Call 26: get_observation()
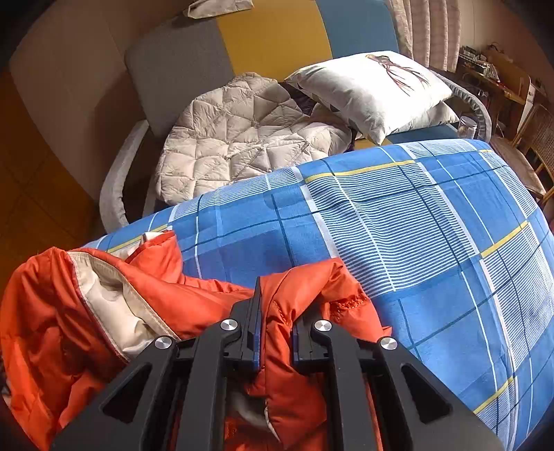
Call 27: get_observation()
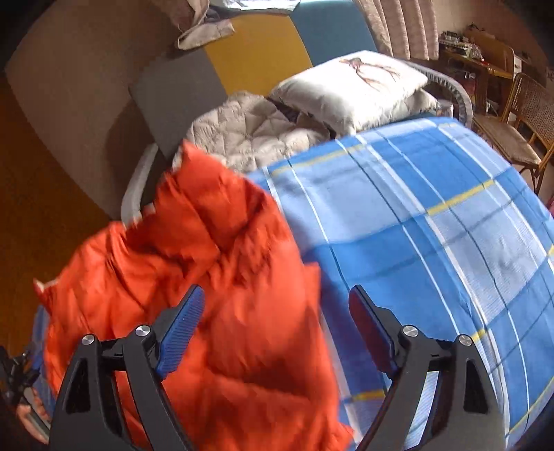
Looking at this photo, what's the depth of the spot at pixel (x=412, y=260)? The camera is separated from the spot at pixel (x=412, y=260) by 190 mm.
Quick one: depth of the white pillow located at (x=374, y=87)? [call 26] The distance from the camera to the white pillow located at (x=374, y=87) comes out to 395 mm.
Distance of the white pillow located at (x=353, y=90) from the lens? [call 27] The distance from the camera to the white pillow located at (x=353, y=90) is 464 mm.
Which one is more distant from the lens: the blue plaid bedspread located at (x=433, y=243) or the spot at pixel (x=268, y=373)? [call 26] Of the two, the blue plaid bedspread located at (x=433, y=243) and the spot at pixel (x=268, y=373), the farther is the blue plaid bedspread located at (x=433, y=243).
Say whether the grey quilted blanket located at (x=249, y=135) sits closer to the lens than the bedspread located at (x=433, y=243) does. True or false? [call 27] false
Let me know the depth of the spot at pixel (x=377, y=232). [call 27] The spot at pixel (x=377, y=232) sits 222 mm from the camera.
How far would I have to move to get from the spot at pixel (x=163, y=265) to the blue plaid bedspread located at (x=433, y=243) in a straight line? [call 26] A string stretched from the spot at pixel (x=163, y=265) to the blue plaid bedspread located at (x=433, y=243) would measure 260 mm.
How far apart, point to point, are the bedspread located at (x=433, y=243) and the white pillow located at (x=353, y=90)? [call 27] The segment joining the bedspread located at (x=433, y=243) and the white pillow located at (x=353, y=90) has a length of 482 mm.
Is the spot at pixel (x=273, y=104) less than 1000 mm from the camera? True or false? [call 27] true
